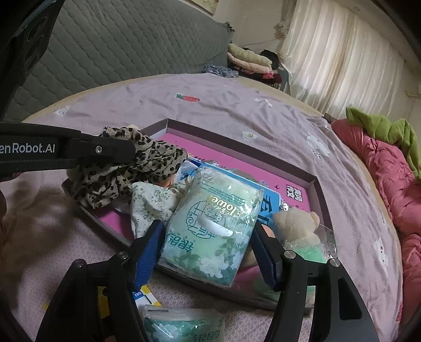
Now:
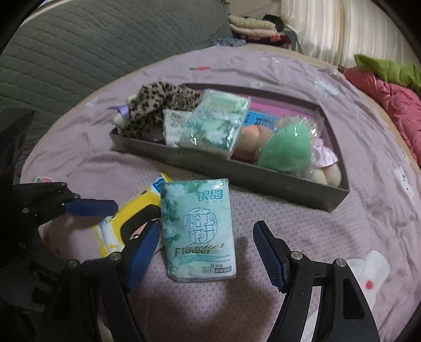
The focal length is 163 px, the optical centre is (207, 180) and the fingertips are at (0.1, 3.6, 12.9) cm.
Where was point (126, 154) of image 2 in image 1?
[80, 222]
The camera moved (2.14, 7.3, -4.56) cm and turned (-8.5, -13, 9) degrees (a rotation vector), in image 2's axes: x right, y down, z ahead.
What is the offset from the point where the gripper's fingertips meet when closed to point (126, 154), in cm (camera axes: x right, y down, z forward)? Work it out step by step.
Match in image 1: (80, 222)
Lens distortion: too large to triangulate
Depth by eye ≈ 19.6 cm
Right of the camera ≈ -10.9 cm
Down from the camera ≈ -3.5 cm
From the fingertips = (right, down, depth) - fingertips = (-10.9, -3.5, 19.6) - (0.1, 3.6, 12.9) = (-11.0, -7.1, 6.7) cm
Would the fingertips close on that exact spot? no
